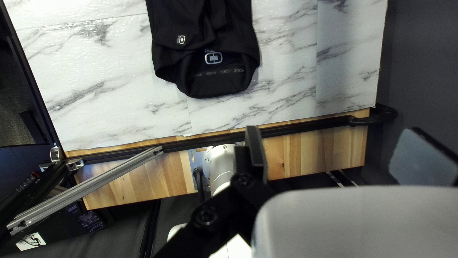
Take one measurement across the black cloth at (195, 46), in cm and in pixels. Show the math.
True size ~ 21.5 cm
Endpoints: (151, 51), (256, 40)
Apparent size = sqrt((256 - 151)**2 + (51 - 40)**2) = 106 px
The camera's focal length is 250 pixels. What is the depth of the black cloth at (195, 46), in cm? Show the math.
Distance = focal length * true size / apparent size = 250 * 21.5 / 106 = 50.7 cm
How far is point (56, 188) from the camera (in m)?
0.542
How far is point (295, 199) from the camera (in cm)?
7.4
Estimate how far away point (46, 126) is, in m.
0.574
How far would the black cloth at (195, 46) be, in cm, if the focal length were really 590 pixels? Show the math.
Distance = focal length * true size / apparent size = 590 * 21.5 / 106 = 119.7 cm
